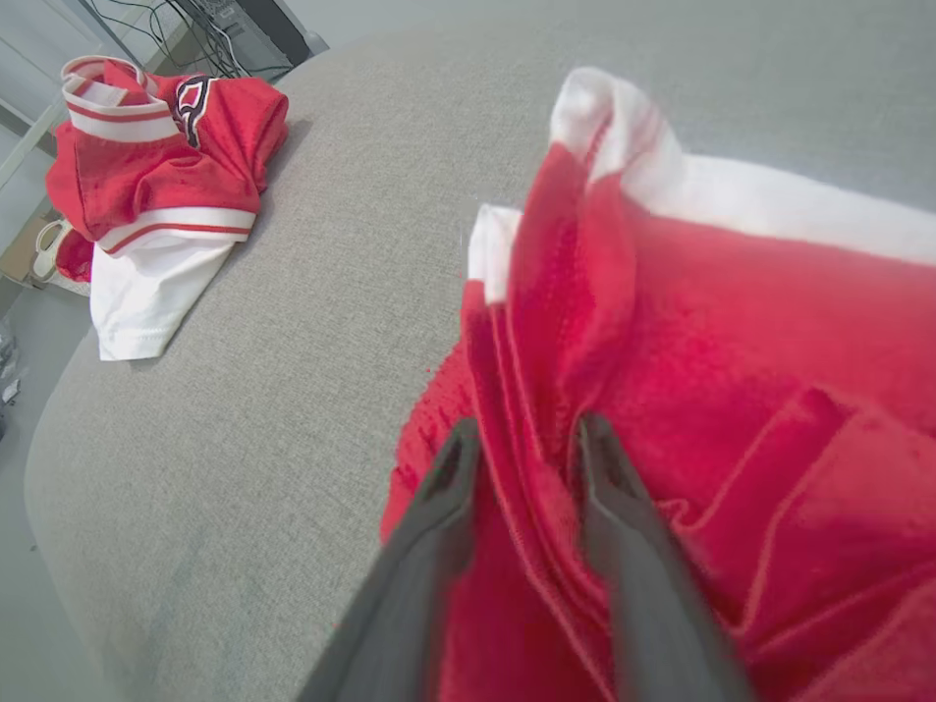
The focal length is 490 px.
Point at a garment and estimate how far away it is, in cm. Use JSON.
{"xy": [168, 140], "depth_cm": 26.0}
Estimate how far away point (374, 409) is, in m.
0.183
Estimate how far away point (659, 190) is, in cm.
15.3
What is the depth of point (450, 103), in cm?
25.8
